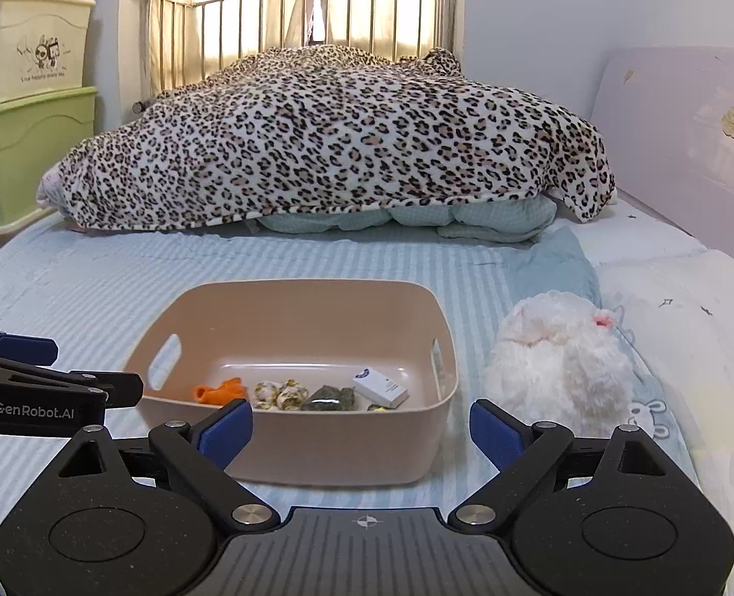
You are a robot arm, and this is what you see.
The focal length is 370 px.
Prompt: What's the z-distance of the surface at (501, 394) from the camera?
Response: 33 centimetres.

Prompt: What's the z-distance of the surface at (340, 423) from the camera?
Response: 25 centimetres.

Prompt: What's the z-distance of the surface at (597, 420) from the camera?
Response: 29 centimetres.

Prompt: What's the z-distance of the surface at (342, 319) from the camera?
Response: 44 centimetres.

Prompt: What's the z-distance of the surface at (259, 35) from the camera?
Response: 162 centimetres.

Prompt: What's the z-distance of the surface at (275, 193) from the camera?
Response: 76 centimetres.

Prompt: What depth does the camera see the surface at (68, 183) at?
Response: 78 centimetres.

